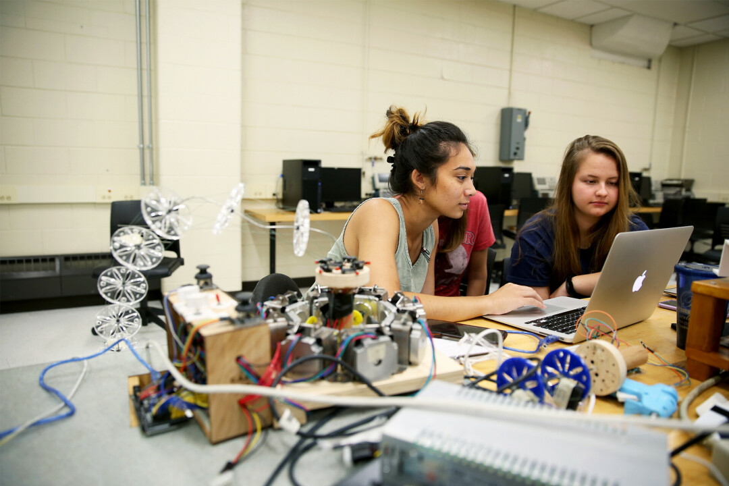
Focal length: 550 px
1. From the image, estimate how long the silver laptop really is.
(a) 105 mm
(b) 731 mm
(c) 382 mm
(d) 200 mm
(c) 382 mm
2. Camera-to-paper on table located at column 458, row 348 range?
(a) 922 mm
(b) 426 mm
(a) 922 mm
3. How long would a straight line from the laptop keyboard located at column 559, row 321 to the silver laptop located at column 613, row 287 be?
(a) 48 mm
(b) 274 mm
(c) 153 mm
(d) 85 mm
(c) 153 mm
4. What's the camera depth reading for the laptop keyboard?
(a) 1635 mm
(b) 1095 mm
(b) 1095 mm
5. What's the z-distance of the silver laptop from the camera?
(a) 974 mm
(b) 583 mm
(a) 974 mm
